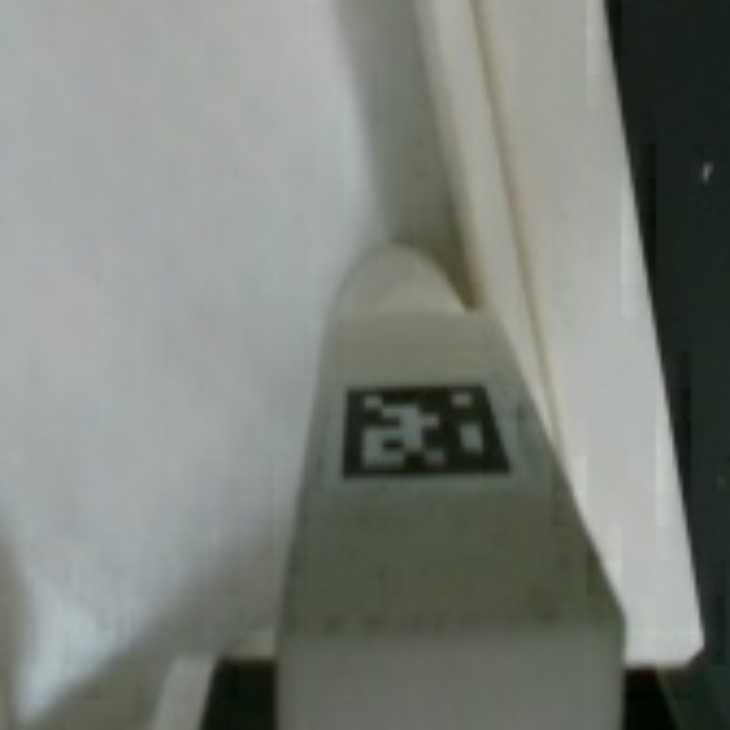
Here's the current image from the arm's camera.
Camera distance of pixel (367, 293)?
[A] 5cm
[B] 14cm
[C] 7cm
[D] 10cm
B
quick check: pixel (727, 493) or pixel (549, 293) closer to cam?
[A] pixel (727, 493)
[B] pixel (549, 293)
B
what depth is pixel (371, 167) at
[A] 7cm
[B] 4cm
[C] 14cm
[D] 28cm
C
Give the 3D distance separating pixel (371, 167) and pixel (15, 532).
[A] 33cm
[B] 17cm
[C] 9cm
C
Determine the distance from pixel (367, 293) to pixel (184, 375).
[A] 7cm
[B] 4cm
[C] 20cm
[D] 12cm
B
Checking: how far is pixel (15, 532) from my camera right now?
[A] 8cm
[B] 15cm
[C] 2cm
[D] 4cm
B
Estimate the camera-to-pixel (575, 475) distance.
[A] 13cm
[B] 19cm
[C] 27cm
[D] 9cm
A
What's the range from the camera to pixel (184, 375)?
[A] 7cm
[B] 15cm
B
